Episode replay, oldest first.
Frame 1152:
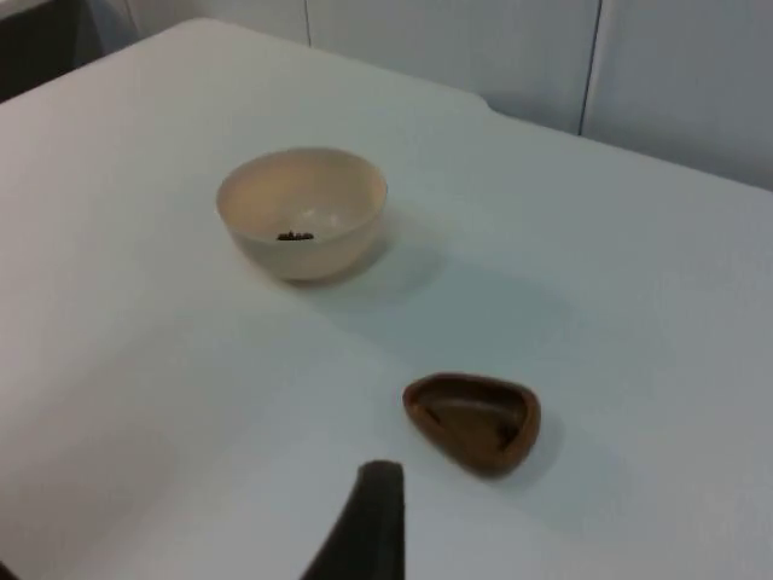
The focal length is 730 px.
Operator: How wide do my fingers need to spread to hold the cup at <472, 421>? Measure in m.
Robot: About 0.091m
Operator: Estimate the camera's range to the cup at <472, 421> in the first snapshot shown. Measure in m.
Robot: About 0.511m
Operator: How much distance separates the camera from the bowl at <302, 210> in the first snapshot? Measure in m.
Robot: About 0.684m
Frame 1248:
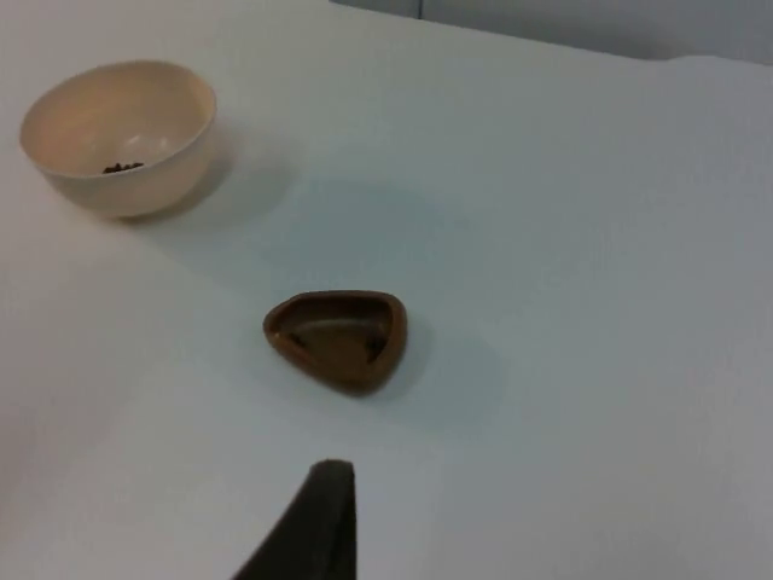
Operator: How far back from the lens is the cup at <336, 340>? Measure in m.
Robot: About 0.487m
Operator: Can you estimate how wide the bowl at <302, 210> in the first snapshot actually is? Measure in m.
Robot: About 0.136m
